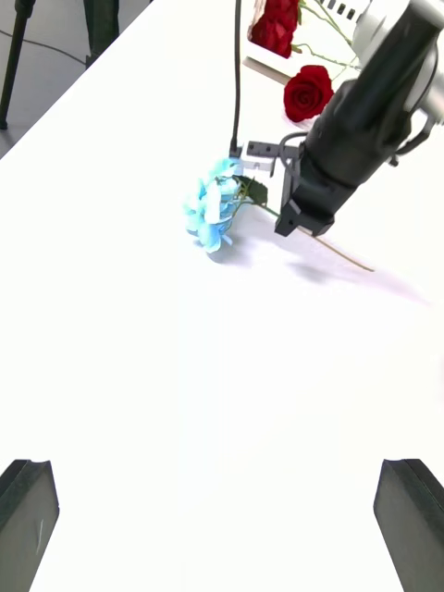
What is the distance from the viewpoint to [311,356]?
480mm

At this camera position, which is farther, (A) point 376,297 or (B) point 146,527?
(A) point 376,297

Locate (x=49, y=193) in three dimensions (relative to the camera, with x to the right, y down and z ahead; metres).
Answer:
(-0.223, -0.134, 0.472)

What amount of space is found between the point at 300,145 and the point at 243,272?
17.8cm

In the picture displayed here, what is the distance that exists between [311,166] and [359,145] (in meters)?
0.056

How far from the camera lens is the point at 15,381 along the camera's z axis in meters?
0.366

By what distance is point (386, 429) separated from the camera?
465mm

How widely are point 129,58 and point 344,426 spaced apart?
69.4 cm

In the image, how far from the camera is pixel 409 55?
0.303m

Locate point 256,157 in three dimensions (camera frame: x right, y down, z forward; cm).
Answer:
(4.3, -16.1, 42.0)

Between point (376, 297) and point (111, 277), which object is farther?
point (376, 297)

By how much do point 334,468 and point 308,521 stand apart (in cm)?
6.6

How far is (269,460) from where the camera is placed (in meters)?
0.406

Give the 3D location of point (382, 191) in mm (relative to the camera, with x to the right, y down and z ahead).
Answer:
(307, -198, 683)

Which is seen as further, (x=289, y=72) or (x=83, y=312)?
(x=289, y=72)

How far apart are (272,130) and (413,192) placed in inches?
11.96

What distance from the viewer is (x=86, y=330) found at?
0.409m

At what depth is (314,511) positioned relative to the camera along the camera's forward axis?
15.55 inches

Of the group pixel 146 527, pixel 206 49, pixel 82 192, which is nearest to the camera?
pixel 146 527

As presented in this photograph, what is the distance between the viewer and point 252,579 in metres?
0.350

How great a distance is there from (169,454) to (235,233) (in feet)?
1.019

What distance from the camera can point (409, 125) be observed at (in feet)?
1.156

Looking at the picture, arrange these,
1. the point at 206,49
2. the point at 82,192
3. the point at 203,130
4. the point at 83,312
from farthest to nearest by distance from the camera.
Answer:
the point at 206,49 > the point at 203,130 > the point at 82,192 > the point at 83,312
